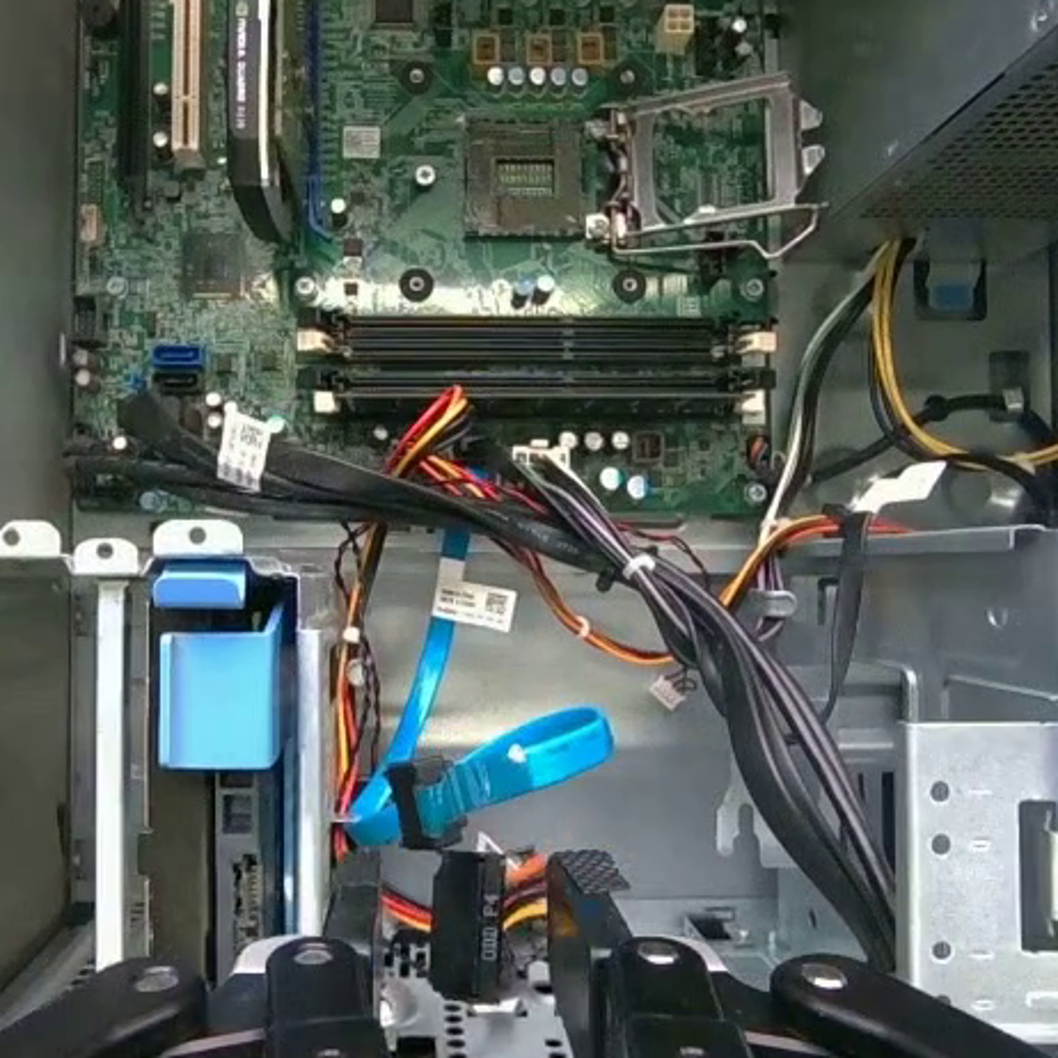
Let me know the length of the small dark plug. Measure in centimetres.
2.4

What's farther from the viewpoint: the small dark plug or the motherboard?
motherboard

